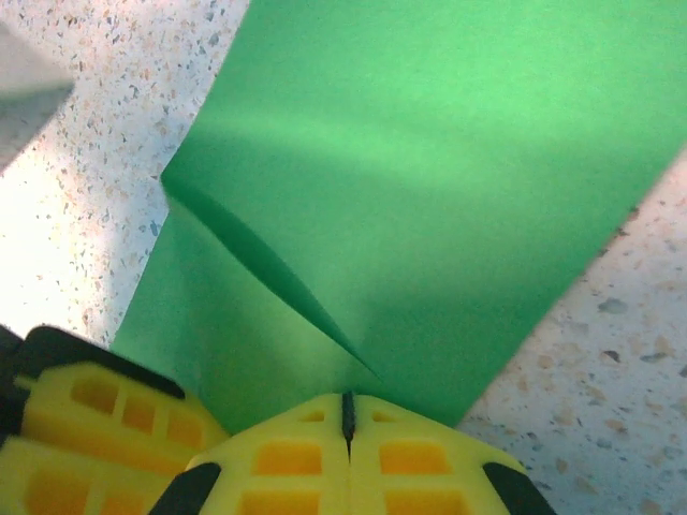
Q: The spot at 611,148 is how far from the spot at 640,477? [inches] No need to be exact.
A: 2 inches.
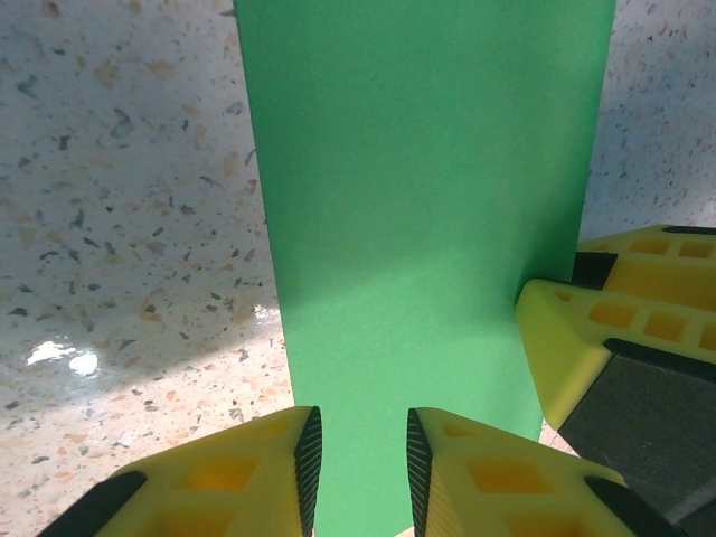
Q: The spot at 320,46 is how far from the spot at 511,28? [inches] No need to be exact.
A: 2 inches.
